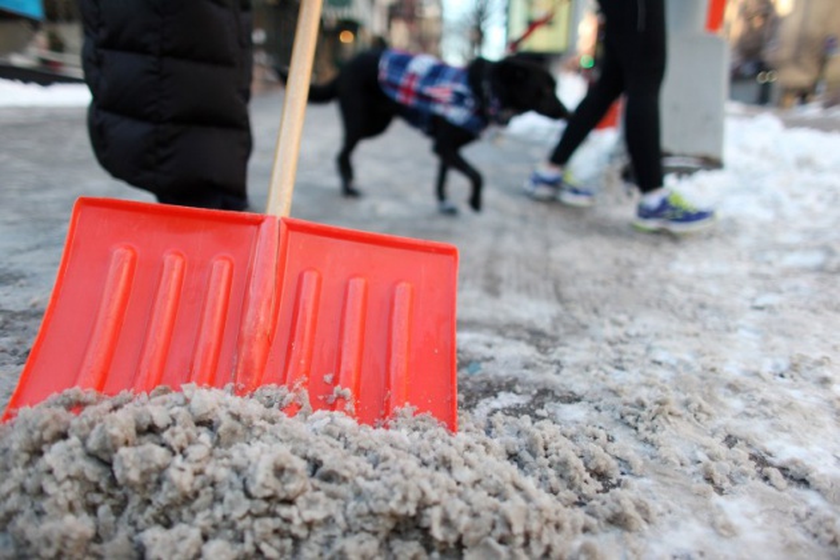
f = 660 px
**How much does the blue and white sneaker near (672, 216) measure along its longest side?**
About 0.23 m.

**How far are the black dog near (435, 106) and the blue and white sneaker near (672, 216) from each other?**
About 0.82 m.

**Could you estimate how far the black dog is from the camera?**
About 2.16 m.

